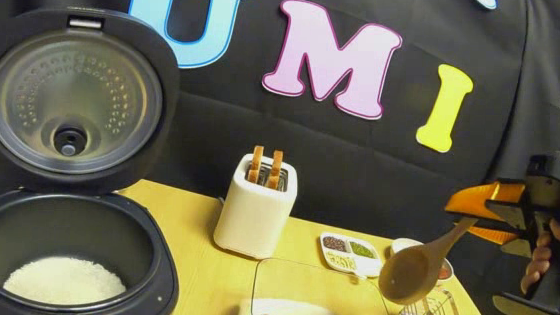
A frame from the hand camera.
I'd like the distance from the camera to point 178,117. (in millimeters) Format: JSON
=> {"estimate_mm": 830}
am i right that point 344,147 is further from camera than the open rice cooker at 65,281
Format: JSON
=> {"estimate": true}
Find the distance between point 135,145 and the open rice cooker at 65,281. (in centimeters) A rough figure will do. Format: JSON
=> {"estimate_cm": 22}
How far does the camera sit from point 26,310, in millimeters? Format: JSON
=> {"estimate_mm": 164}
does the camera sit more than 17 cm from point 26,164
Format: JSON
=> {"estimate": true}
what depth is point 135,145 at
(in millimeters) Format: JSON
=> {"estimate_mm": 370}
